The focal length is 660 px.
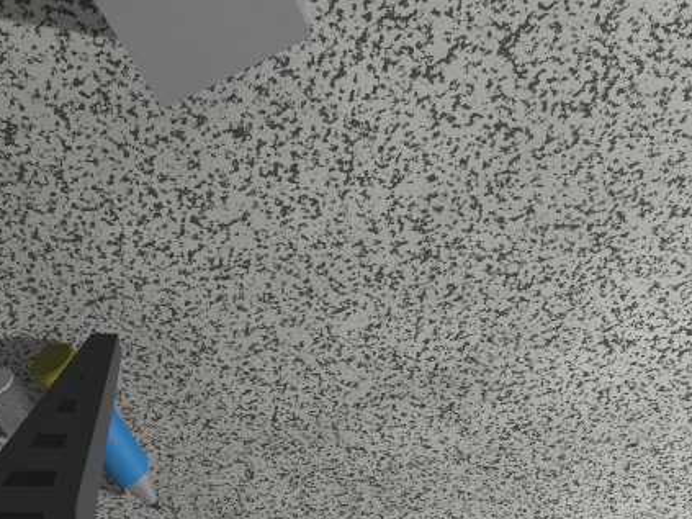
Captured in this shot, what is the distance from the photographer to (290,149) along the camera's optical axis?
0.570 feet

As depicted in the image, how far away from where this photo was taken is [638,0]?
0.536ft

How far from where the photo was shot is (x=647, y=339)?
23.7 centimetres

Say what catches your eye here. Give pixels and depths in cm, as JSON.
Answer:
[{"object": "marker", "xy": [121, 441], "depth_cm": 22.2}]

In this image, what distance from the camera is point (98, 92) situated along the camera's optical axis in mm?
156

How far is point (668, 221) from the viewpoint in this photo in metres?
0.206

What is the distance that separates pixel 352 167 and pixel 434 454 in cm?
13.6

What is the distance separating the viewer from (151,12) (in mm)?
116

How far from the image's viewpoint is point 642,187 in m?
0.197

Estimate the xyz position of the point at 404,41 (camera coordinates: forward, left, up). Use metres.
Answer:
(0.161, -0.013, 0.051)

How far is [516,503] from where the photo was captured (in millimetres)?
294

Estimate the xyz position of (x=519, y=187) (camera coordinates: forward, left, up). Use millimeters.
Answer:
(191, -46, 20)
